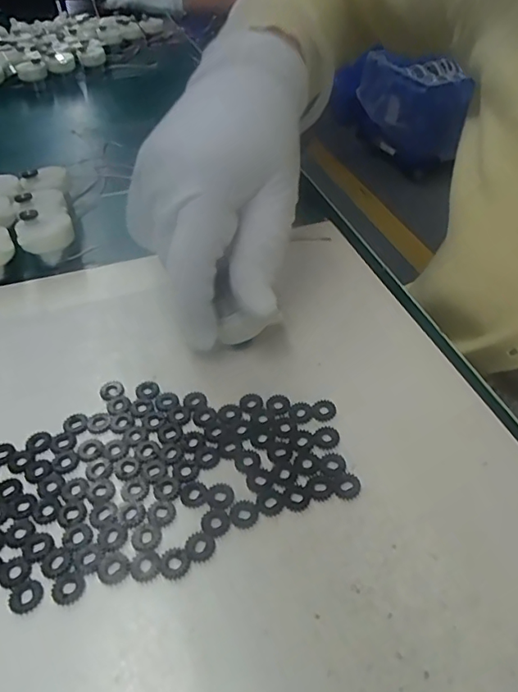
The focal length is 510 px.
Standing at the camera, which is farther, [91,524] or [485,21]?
[485,21]

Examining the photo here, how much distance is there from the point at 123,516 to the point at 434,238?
1.990 metres

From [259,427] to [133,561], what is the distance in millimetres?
73

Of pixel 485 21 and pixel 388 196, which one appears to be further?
pixel 388 196

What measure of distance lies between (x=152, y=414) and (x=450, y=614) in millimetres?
138

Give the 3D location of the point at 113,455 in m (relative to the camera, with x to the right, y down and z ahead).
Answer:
(-0.061, 0.045, 0.218)

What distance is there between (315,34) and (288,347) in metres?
0.181

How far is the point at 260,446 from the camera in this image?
21.9cm

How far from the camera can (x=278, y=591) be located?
17.8cm

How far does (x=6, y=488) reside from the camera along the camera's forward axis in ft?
0.681

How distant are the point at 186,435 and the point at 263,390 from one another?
42 millimetres

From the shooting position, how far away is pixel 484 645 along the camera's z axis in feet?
0.532

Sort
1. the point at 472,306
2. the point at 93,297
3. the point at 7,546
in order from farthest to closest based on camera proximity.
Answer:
the point at 93,297 → the point at 472,306 → the point at 7,546

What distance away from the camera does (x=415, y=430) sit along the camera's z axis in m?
0.218

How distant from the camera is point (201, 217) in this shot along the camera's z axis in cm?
22.1

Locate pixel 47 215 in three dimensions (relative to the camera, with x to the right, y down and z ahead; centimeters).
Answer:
(-13.2, -8.1, 31.7)

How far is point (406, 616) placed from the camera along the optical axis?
0.557 ft

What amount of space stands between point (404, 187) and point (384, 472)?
6.377 feet

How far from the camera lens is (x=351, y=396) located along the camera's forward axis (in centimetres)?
23.2

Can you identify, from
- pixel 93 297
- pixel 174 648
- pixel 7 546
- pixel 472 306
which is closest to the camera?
pixel 174 648

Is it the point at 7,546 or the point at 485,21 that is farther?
the point at 485,21

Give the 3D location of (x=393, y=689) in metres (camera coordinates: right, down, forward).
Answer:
(0.040, 0.101, 0.156)

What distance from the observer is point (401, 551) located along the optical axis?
7.24 inches
